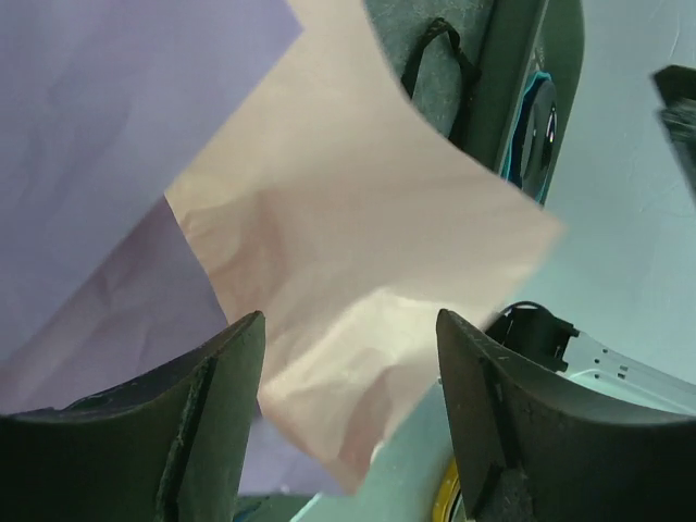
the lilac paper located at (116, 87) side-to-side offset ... Left: 10 cm.
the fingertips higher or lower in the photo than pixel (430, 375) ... Higher.
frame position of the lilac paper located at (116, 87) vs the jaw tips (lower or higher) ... Higher.
